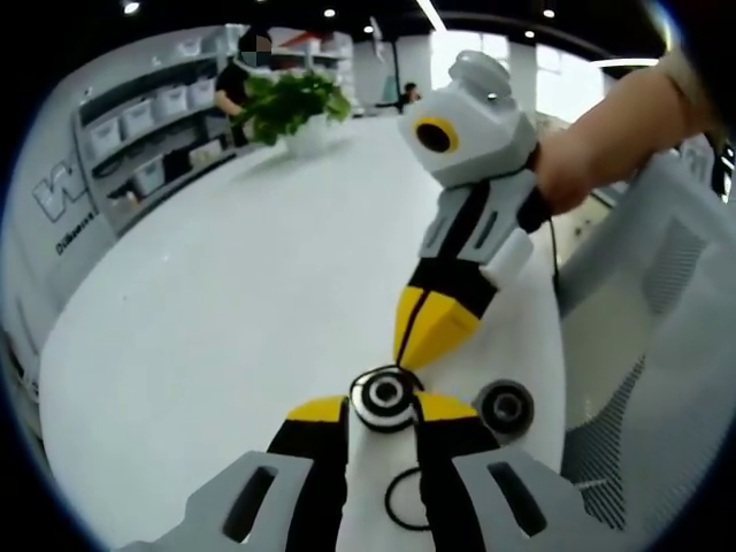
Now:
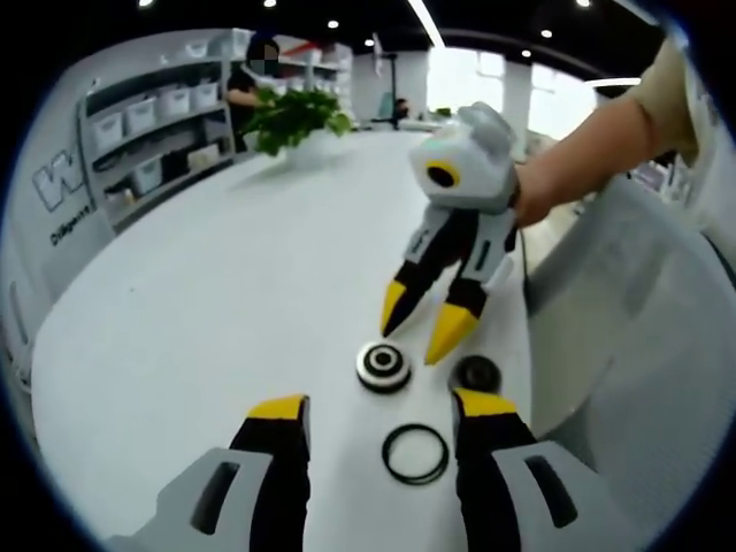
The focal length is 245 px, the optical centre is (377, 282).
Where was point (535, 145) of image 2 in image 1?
[544, 127]
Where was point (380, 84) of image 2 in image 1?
[382, 69]
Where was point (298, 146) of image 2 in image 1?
[296, 134]
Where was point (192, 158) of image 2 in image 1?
[194, 155]
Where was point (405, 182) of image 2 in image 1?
[413, 165]
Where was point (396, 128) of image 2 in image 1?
[401, 112]
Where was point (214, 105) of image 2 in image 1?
[212, 101]
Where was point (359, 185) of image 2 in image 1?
[362, 170]
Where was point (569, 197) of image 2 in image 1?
[606, 177]
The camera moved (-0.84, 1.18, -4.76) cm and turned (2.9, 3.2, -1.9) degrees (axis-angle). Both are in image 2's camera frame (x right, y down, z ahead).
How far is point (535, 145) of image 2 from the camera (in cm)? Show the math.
Match in image 1: (544, 127)
Lens distortion: too large to triangulate
Estimated depth ≈ 357.5 cm
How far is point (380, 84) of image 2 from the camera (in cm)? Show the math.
Match in image 1: (382, 69)
Lens distortion: too large to triangulate
Estimated depth ≈ 356.9 cm
